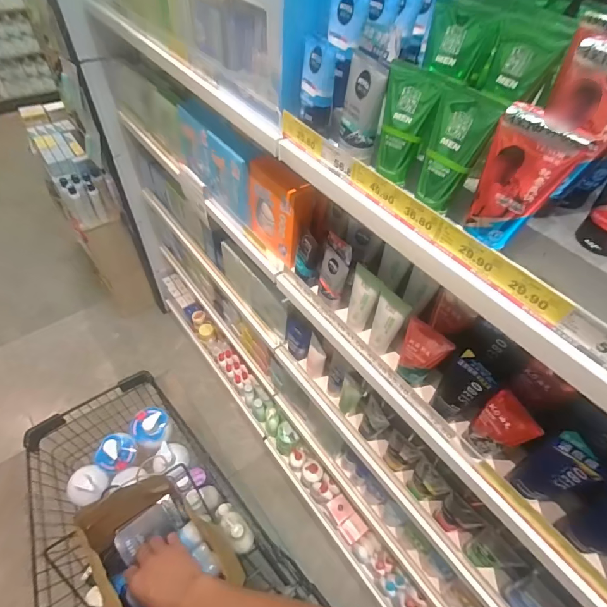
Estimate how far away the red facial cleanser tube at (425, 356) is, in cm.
58.3
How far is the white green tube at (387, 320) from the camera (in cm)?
62.2
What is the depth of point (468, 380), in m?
0.532
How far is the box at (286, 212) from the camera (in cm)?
74.5
